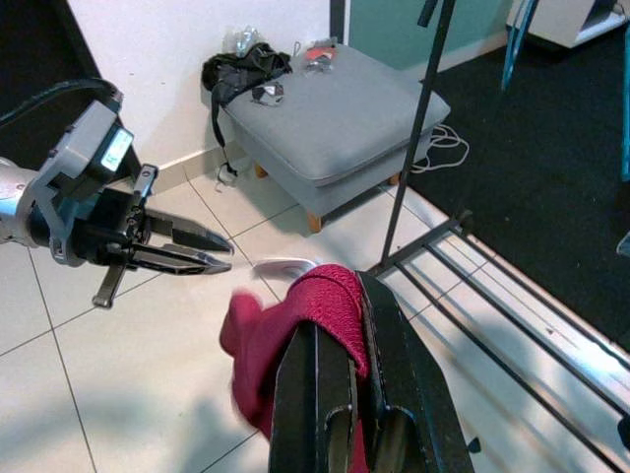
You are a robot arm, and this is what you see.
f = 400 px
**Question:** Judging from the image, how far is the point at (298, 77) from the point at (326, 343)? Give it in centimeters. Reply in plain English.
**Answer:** Roughly 119 cm.

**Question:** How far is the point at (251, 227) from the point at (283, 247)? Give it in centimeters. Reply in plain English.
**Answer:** It's about 13 cm.

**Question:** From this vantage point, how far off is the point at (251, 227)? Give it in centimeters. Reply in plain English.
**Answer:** Somewhere near 126 cm.

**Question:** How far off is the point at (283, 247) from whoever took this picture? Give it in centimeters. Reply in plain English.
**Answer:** That's 120 cm.

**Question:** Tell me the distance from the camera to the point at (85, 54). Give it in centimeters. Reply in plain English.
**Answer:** It's 99 cm away.

